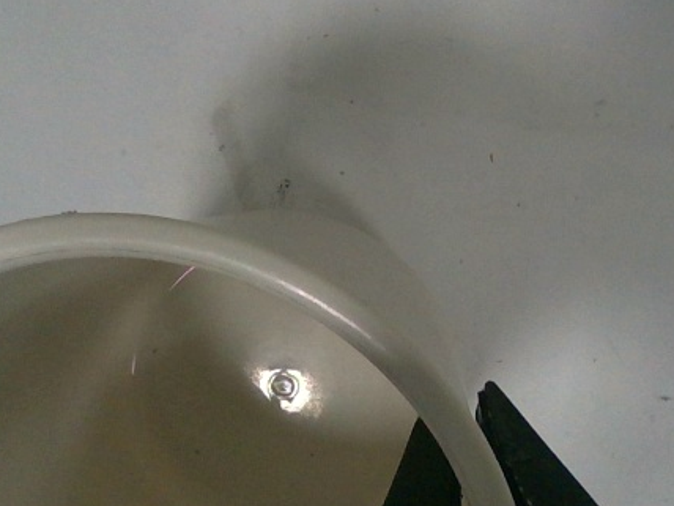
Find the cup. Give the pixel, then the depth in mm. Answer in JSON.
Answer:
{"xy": [118, 420], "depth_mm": 149}

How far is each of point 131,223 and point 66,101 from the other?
0.405 ft

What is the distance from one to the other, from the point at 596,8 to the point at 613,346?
3.37 inches

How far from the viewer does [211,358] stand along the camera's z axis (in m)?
0.159

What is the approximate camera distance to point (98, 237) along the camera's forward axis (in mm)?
69

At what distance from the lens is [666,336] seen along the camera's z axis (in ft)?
0.498

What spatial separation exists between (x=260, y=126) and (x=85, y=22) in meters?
0.056

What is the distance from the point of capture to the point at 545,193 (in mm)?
156

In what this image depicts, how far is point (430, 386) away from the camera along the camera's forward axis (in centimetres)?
7.0

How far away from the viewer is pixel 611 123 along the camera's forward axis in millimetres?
153

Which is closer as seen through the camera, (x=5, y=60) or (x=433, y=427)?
(x=433, y=427)

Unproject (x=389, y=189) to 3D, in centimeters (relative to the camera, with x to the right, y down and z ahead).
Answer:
(1.4, -1.6, 16.2)

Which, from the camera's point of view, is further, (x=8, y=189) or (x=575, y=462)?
(x=8, y=189)

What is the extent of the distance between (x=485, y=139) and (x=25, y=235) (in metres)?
0.116

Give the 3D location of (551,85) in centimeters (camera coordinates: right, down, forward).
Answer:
(5.5, -4.2, 15.5)

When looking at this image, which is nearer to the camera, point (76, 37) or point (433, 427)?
point (433, 427)

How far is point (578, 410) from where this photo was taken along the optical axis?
15.6 centimetres

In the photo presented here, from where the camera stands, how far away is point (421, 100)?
0.526 ft
